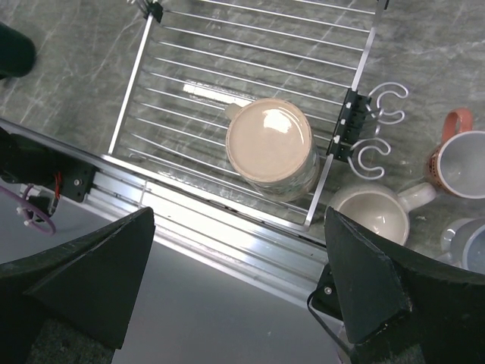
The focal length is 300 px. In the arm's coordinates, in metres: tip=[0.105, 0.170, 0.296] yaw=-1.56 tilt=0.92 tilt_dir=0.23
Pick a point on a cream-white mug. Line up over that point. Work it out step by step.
Cream-white mug: at (371, 212)
Going straight down, the gripper lands at: (293, 198)
Offset right in the image ≈ 0.087 m
Offset up in the image ≈ -0.016 m
Image right, in the arm's axes = (cos(yaw), sin(yaw)) = (cos(-1.56), sin(-1.56)) = (0.011, -1.000)
Image up, in the arm's axes = (-sin(yaw), cos(yaw)) = (1.000, 0.011)
Move = offset right × image right + offset up × image up = 0.087 × (0.011, -1.000) + (-0.016) × (1.000, 0.011) = (-0.015, -0.087) m
Target = tip + move = (0.105, 0.170) + (-0.015, -0.087) = (0.090, 0.083) m
Length of the move = √((-0.015)² + (-0.087)²) = 0.088 m
Already lined up (within 0.02 m)? 0.088 ≥ 0.02, so no
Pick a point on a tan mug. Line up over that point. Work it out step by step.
Tan mug: at (268, 145)
Going straight down, the gripper lands at: (293, 198)
Offset right in the image ≈ -0.007 m
Offset up in the image ≈ 0.050 m
Image right, in the arm's axes = (cos(yaw), sin(yaw)) = (cos(-1.56), sin(-1.56)) = (0.011, -1.000)
Image up, in the arm's axes = (-sin(yaw), cos(yaw)) = (1.000, 0.011)
Move = offset right × image right + offset up × image up = -0.007 × (0.011, -1.000) + 0.050 × (1.000, 0.011) = (0.050, 0.008) m
Target = tip + move = (0.105, 0.170) + (0.050, 0.008) = (0.155, 0.178) m
Length of the move = √(0.050² + 0.008²) = 0.051 m
Already lined up (within 0.02 m)? 0.051 ≥ 0.02, so no
